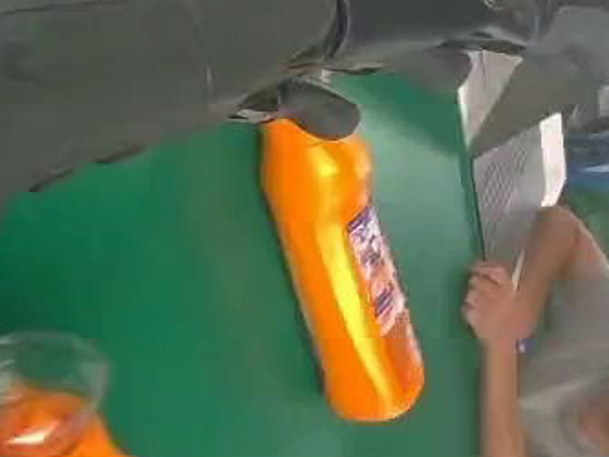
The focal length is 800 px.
In terms of depth, which comes first from the camera: point [547, 309] or point [469, 322]? Answer: point [469, 322]
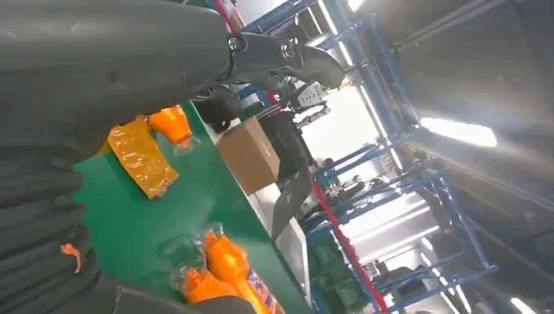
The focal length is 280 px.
In terms of depth, which comes first from the camera: point [177, 149] or point [191, 290]? Answer: point [191, 290]
